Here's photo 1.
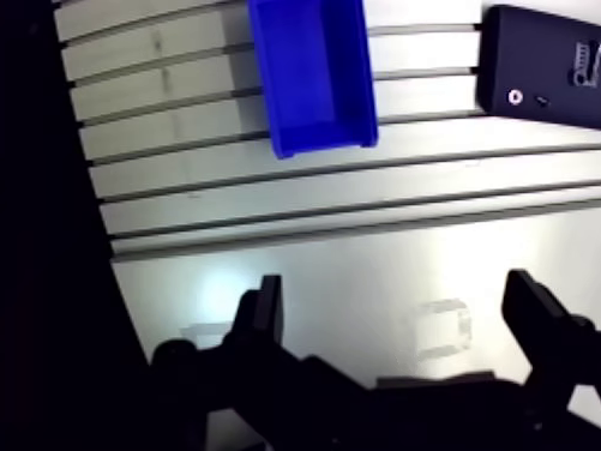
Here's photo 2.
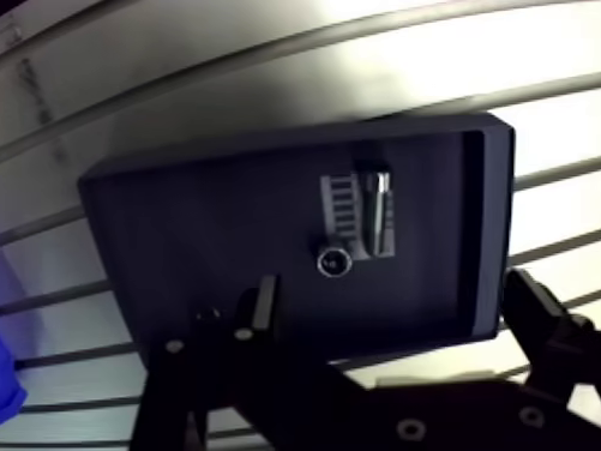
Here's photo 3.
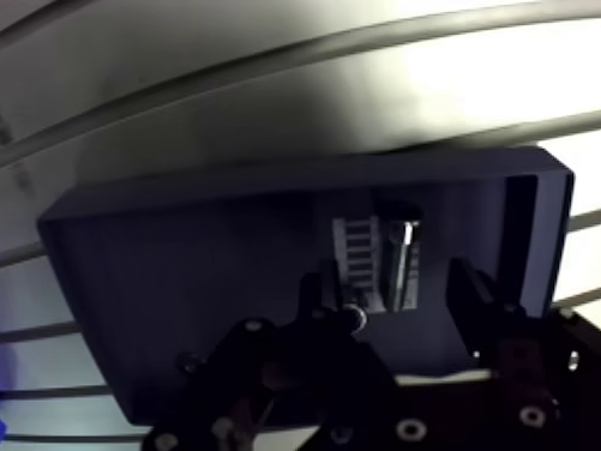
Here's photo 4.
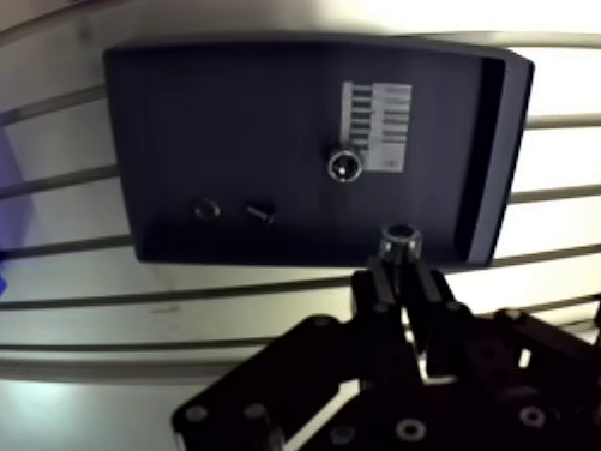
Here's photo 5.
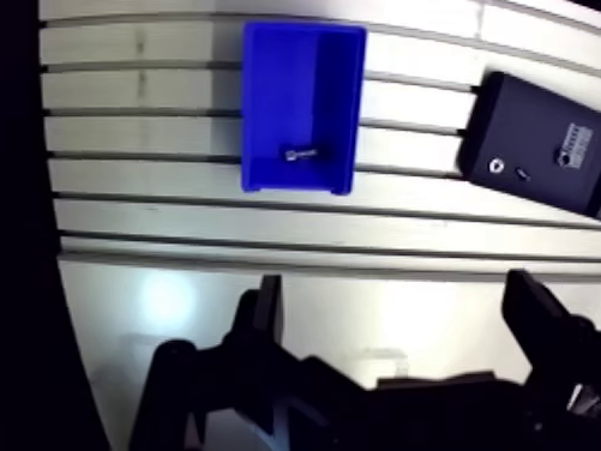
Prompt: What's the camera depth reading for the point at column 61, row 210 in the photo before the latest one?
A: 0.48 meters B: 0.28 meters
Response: B

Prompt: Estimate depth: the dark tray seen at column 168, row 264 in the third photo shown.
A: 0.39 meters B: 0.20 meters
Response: B

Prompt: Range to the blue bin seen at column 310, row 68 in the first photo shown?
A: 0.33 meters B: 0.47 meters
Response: B

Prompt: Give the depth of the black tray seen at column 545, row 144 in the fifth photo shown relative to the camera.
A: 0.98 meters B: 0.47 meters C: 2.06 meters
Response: B

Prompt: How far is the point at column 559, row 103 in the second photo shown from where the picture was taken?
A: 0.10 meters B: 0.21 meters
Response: B

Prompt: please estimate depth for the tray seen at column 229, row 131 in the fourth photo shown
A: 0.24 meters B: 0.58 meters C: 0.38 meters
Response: A

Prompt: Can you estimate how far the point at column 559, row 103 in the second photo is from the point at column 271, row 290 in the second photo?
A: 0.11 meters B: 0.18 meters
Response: B

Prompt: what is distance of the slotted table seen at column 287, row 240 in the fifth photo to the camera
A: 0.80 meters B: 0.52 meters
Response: B

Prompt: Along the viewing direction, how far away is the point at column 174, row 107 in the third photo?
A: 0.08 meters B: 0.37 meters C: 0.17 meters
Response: C

